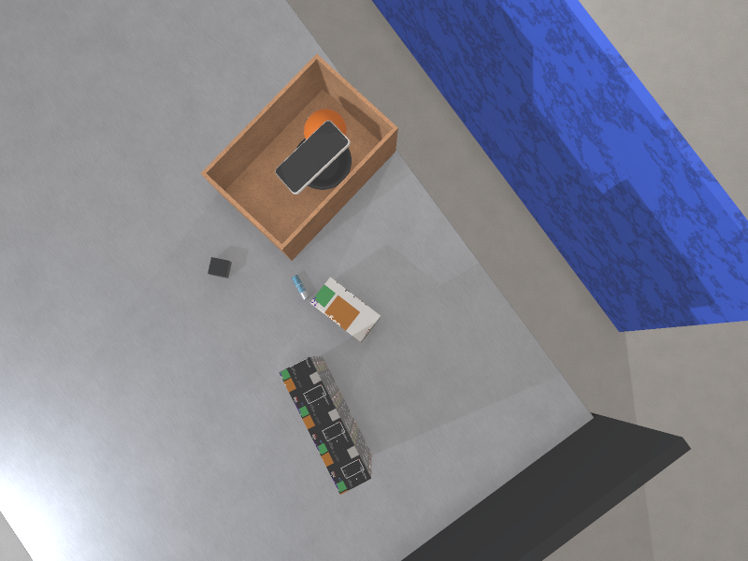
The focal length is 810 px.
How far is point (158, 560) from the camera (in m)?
1.542
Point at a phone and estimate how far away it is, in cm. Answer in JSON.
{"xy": [312, 157], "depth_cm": 148.2}
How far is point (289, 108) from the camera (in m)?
1.545
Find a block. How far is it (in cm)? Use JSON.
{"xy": [220, 267], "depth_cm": 156.3}
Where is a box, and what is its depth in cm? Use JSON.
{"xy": [345, 309], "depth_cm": 150.8}
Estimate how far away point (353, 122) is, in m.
1.616
